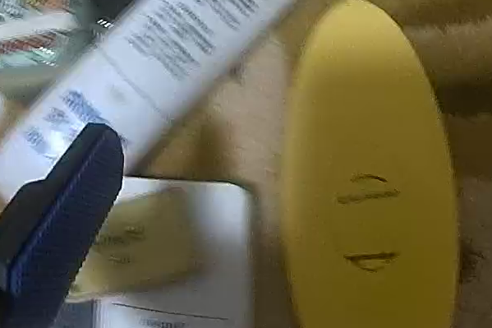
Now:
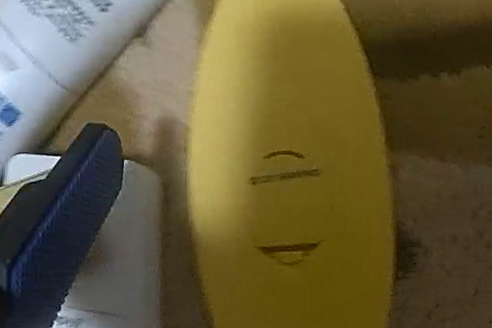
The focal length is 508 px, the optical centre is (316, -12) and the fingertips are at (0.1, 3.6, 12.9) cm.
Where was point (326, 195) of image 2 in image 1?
[402, 213]
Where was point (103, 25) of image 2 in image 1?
[205, 66]
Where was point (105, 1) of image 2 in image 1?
[207, 44]
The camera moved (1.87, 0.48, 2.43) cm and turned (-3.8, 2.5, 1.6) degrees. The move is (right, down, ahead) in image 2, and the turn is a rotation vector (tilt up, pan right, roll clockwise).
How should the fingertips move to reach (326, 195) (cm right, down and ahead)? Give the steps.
Match in image 1: (402, 213)
Lens distortion: too large to triangulate
Estimated depth ≈ 11.9 cm
Right of the camera ≈ 0.2 cm
Down from the camera ≈ 5.2 cm
Offset = (right, down, depth) − fingertips = (0.2, 5.2, 11.9) − (0.1, 3.6, 12.9) = (0.1, 1.6, -1.0) cm
If I closed now, would that point be between the fingertips? maybe
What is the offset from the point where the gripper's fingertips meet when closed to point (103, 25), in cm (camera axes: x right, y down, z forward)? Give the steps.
Match in image 1: (205, 66)
Lens distortion: too large to triangulate
Estimated depth ≈ 13.8 cm
Right of the camera ≈ -6.2 cm
Down from the camera ≈ 1.1 cm
Offset = (right, down, depth) − fingertips = (-6.2, 1.1, 13.8) − (0.1, 3.6, 12.9) = (-6.3, -2.5, 0.9) cm
If I closed now, would that point be between the fingertips? no
